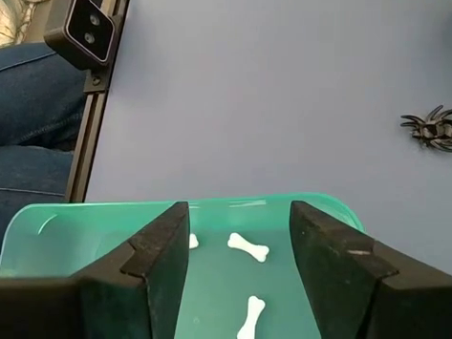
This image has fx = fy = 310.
The forward offset of the teal tray at pixel (x=60, y=235) from the gripper's fingertips along the tool axis is 3.2 inches.
The small dark plastic spider at pixel (x=436, y=130) lies to the gripper's right.
In the gripper's forward direction, the gap from the tips to the small dark plastic spider at pixel (x=436, y=130) measures 2.9 inches.
In the camera picture, the vertical way to aim at the teal tray at pixel (x=60, y=235) is down.
With respect to the gripper tips, the lateral displacement of the teal tray at pixel (x=60, y=235) is 4.4 inches to the left.
